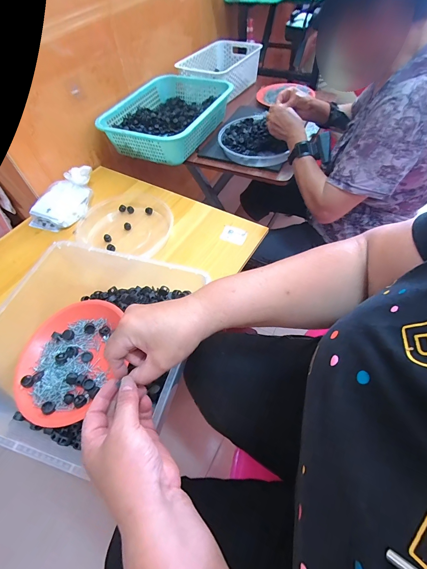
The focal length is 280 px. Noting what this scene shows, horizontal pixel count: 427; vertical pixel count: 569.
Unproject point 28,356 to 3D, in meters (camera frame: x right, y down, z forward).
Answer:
(-0.321, 0.124, 0.481)

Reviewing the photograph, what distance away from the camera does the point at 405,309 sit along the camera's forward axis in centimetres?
19.6

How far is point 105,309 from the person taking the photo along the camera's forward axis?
486 millimetres

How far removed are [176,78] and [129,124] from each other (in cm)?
30.9

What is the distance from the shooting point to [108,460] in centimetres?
23.8

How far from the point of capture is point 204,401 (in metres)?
0.501

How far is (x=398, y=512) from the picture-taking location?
14.8cm

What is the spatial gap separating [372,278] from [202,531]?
28.8cm

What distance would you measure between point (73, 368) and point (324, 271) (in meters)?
0.405

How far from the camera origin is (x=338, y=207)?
0.651m

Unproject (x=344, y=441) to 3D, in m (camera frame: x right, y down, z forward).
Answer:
(0.087, 0.105, 0.186)

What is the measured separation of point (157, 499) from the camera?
0.220m

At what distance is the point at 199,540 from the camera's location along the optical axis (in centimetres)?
21.9

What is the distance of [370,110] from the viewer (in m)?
0.626

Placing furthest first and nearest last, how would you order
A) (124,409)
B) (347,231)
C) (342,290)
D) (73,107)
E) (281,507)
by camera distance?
(73,107) > (347,231) > (281,507) > (342,290) > (124,409)

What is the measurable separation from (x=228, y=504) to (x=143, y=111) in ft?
3.926

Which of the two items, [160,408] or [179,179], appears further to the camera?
[179,179]

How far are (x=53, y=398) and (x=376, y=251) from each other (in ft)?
1.593

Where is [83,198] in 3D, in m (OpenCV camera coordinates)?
(-0.388, -0.257, 0.830)

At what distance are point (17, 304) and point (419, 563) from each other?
25.30 inches

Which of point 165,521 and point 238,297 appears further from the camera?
point 238,297

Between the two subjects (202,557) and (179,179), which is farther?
(179,179)

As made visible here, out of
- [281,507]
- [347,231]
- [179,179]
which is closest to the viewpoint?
[281,507]
